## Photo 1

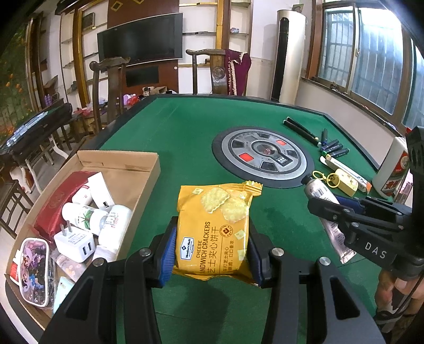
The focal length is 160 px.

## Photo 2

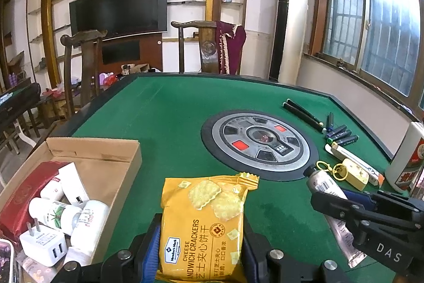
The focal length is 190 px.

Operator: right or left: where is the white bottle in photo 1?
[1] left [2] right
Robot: [1]
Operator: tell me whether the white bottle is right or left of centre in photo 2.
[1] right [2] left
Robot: [2]
